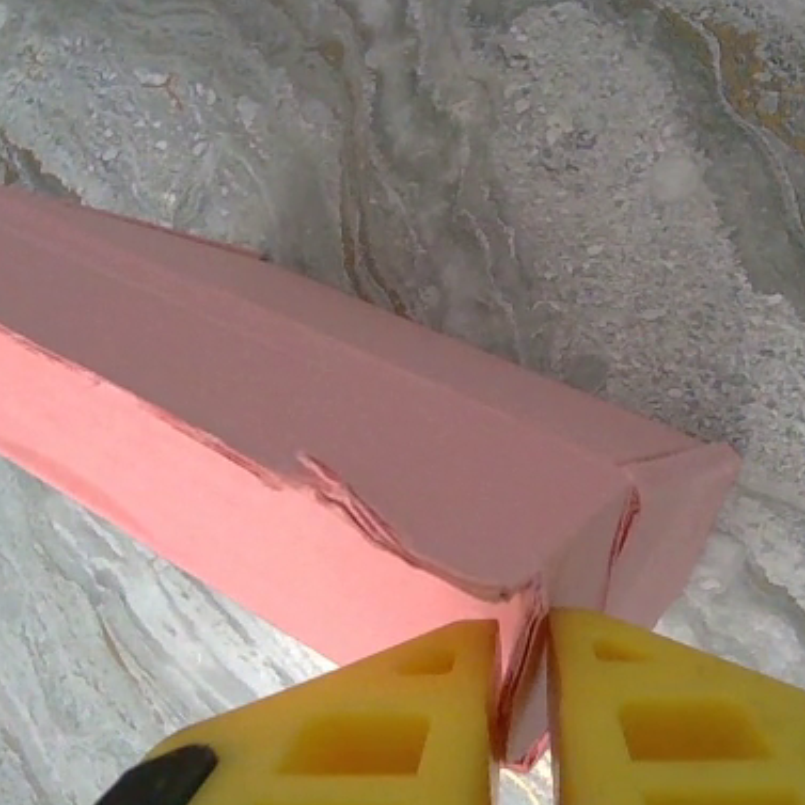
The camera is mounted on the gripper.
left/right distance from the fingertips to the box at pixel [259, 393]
37 mm left.

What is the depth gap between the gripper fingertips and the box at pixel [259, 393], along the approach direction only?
34 mm.

